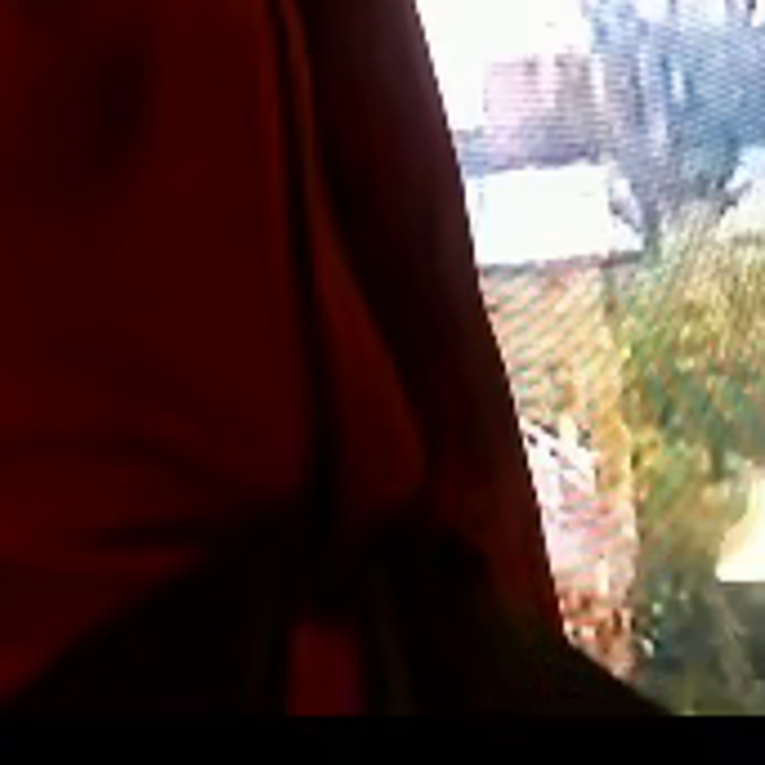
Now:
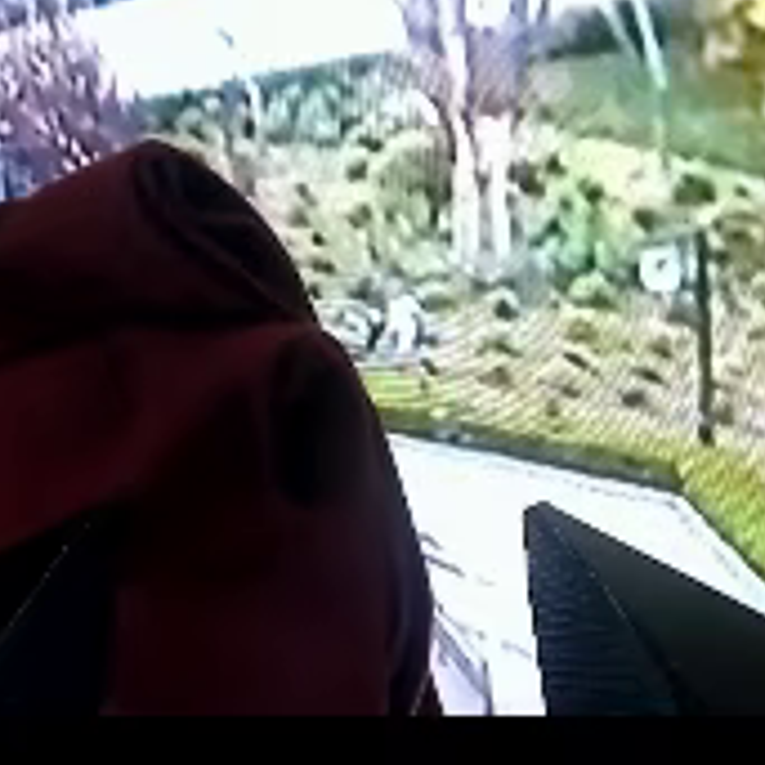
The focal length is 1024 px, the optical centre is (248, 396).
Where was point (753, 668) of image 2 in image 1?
on the gripper
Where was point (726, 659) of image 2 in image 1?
on the gripper
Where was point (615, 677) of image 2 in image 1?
on the gripper
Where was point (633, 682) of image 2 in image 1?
on the gripper
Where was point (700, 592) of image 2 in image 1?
on the gripper
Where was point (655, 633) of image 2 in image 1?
on the gripper
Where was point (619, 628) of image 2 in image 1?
on the gripper
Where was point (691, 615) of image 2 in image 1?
on the gripper
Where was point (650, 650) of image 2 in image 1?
on the gripper
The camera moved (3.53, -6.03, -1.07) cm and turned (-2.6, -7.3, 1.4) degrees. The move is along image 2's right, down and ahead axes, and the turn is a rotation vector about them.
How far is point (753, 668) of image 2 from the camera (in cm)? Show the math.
In image 1: it moves with the camera, so can't triangulate
Depth by eye ≈ 11.2 cm
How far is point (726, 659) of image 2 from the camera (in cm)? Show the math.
In image 1: it moves with the camera, so can't triangulate
Depth by eye ≈ 11.5 cm
